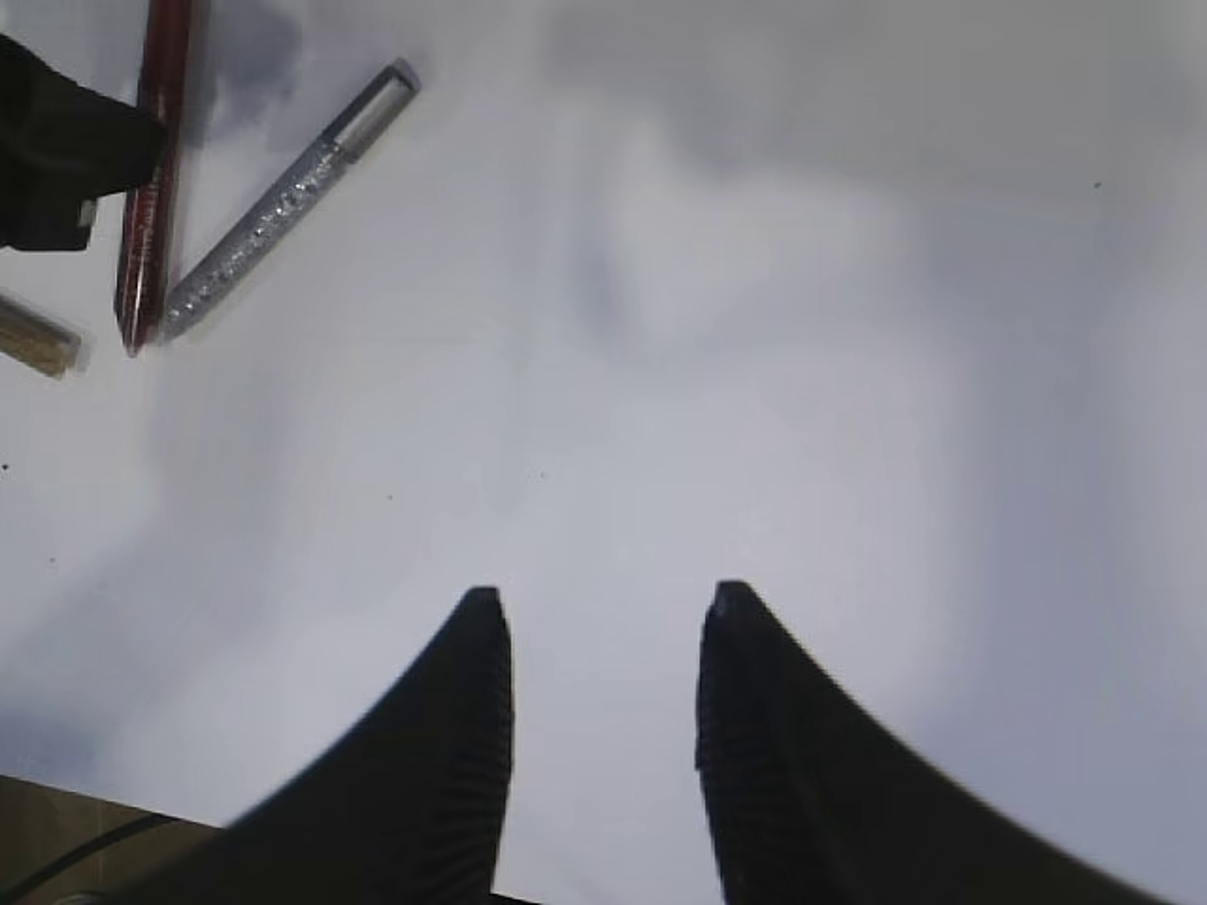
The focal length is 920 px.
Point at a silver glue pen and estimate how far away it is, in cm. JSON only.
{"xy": [359, 127], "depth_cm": 30.7}
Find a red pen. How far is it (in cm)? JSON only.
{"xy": [153, 278], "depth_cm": 33.5}
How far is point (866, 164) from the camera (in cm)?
28.6
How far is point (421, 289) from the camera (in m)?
0.323
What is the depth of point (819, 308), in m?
0.296
